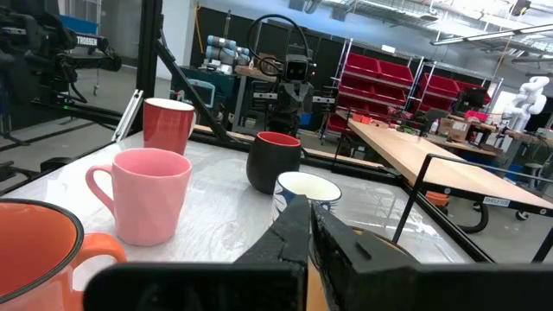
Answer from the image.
**Euclidean distance, fingertips → the orange mug at <47, 244>?
[1] 17.0 inches
[2] 8.5 inches**
2

**The pink mug at <152, 181>: how far in front of the fingers, along the direction the hand points?
[1] 33.2 inches
[2] 19.7 inches
[3] 11.7 inches
[4] 6.9 inches**
4

**Left or right: where is the pink mug at <152, 181> relative to the jaws?
[1] right
[2] left**
2

